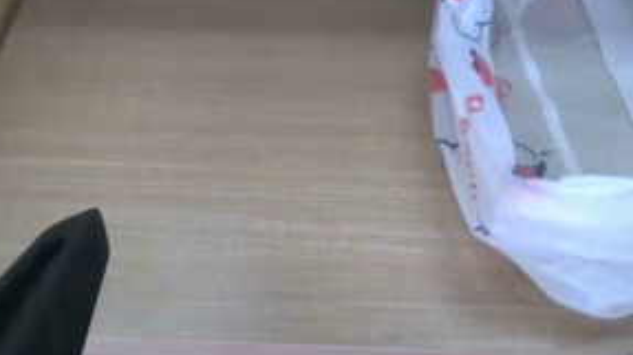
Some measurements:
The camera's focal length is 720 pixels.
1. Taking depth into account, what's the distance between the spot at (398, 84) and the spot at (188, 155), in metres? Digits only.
0.17
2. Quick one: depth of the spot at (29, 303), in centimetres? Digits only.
10
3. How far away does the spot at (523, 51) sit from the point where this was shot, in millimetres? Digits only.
575
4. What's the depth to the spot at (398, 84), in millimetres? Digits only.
557
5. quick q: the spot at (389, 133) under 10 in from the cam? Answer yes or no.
no
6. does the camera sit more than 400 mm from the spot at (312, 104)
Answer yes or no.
yes
